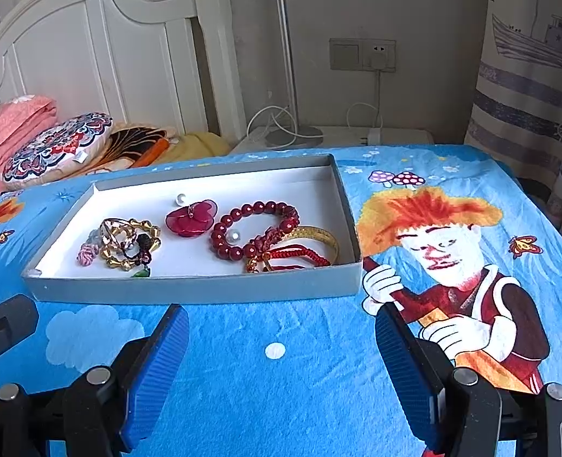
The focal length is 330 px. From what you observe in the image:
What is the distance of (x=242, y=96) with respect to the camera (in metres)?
0.920

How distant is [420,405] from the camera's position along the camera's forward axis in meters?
0.071

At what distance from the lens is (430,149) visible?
1.344ft

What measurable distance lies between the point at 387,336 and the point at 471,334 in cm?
13.0

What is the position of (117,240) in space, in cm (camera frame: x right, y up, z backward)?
(-15.2, -1.1, -28.6)

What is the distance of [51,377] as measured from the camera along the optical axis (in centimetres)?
18.5

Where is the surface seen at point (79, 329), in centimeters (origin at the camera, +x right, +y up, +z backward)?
(-16.0, -8.0, -22.2)

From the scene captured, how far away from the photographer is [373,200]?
320 millimetres

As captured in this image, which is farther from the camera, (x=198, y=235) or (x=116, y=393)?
(x=198, y=235)

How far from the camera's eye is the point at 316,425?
158 mm

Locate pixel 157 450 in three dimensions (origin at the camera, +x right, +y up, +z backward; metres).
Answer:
(-0.070, -0.125, -0.149)

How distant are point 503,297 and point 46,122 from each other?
4.723 ft

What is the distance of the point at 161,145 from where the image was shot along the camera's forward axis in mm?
869

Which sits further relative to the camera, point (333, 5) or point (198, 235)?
point (333, 5)

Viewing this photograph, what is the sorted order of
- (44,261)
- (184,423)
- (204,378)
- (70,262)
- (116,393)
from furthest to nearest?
1. (70,262)
2. (44,261)
3. (204,378)
4. (184,423)
5. (116,393)

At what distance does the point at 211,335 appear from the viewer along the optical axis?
214mm

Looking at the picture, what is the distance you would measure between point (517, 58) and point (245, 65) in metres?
0.699

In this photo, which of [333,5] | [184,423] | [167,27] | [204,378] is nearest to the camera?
[184,423]

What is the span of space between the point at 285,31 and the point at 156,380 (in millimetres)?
802

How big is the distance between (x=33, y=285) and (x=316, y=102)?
816 millimetres

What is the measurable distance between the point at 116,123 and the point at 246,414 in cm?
114.4

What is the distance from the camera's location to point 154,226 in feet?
1.013

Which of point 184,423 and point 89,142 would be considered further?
point 89,142
